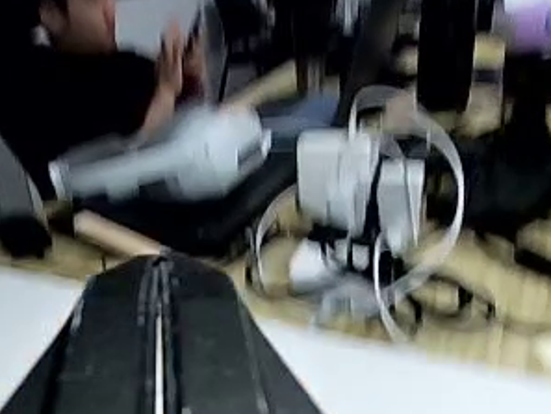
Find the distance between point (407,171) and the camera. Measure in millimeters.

Looks like 585 mm.

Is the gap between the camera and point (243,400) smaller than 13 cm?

Yes.

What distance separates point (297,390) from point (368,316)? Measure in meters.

0.460 m or so.

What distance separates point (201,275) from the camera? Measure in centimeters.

Maybe 8.3 cm.

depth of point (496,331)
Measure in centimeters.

Point (496,331) sits about 48.9 cm away.

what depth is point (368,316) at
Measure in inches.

Maybe 20.2 in.

